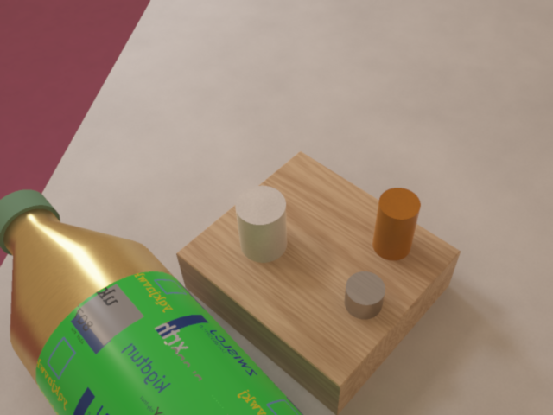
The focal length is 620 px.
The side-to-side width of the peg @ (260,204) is 2.2 centimeters.
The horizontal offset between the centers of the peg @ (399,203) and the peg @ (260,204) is 5.9 centimeters.
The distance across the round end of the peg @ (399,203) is 1.8 centimeters.
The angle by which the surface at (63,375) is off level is 46°.
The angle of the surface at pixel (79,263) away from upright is 85°.
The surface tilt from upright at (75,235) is 55°.
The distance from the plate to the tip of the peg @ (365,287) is 1.2 centimeters.
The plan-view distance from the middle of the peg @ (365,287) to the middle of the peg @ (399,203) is 3.4 centimeters.
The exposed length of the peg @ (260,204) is 2.8 centimeters.
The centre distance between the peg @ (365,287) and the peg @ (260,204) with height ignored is 5.4 centimeters.
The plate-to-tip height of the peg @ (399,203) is 3.0 centimeters.
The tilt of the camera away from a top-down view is 39°.
